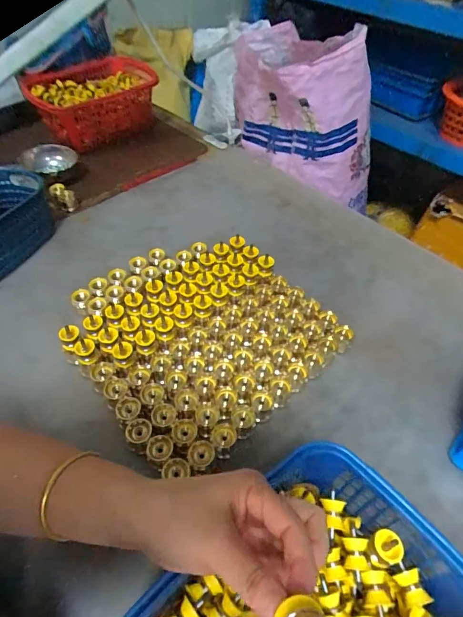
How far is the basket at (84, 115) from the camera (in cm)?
89.8
